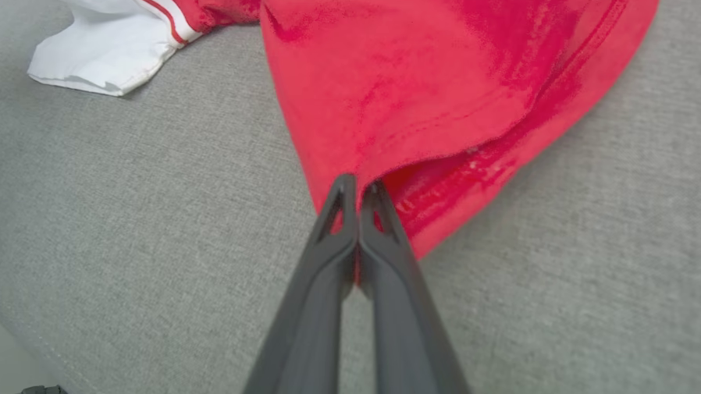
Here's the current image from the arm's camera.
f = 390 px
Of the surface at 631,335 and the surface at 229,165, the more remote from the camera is the surface at 229,165.
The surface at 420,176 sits 133 mm from the camera.
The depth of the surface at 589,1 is 146 mm.
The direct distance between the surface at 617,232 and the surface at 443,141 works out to 62 mm.
